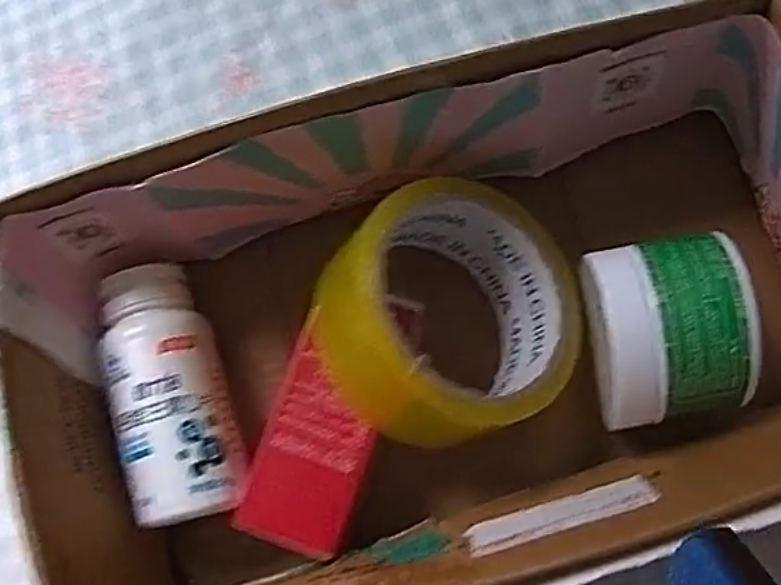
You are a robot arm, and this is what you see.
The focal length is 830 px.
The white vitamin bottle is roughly 48 millimetres across.
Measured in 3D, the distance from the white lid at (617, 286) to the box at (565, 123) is 75 millimetres.
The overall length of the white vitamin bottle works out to 108 millimetres.
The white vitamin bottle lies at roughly 318 millimetres from the camera.
